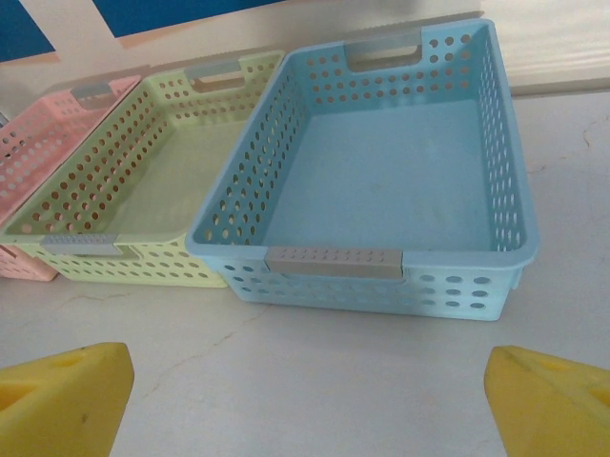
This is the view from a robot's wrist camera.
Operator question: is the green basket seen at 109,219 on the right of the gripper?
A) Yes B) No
B) No
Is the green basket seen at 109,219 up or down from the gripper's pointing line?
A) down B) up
A) down
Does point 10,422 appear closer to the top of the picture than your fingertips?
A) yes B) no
B) no
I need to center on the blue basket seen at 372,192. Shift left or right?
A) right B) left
A) right
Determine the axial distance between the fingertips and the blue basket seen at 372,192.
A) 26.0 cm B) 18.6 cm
A) 26.0 cm
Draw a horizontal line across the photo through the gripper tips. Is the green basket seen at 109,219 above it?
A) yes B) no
A) yes
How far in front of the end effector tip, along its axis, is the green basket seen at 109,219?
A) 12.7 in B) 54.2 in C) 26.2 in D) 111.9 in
A) 12.7 in
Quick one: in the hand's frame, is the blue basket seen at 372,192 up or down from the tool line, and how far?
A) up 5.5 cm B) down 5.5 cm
B) down 5.5 cm
